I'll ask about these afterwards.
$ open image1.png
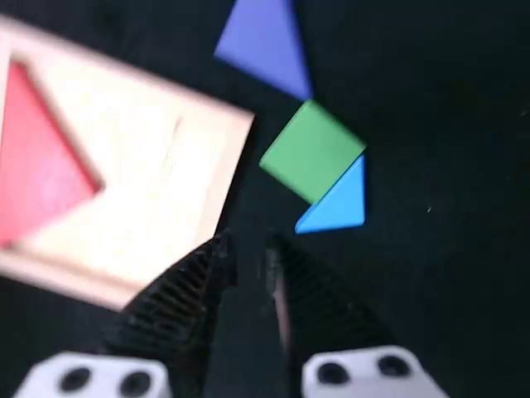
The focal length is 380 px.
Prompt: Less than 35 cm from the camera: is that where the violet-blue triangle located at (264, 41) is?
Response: Yes

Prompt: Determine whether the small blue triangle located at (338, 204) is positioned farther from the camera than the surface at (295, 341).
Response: Yes

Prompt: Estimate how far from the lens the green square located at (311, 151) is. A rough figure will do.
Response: The depth is 18 cm.

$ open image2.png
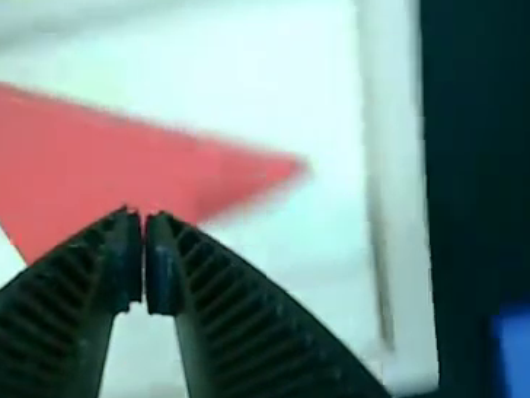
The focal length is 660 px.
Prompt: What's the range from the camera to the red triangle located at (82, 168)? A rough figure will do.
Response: I'd say 15 cm.

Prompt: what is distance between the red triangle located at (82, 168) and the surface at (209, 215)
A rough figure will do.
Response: It comes to 3 cm.

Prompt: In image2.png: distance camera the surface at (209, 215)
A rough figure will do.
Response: It's about 17 cm away.

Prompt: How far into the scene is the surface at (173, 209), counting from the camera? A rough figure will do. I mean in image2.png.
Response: I'd say 16 cm.

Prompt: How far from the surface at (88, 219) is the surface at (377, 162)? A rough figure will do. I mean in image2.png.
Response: 7 cm or so.

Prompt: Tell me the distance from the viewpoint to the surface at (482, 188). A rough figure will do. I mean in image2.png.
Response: Roughly 18 cm.

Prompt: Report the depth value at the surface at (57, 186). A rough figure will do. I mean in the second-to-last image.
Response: Estimated at 20 cm.

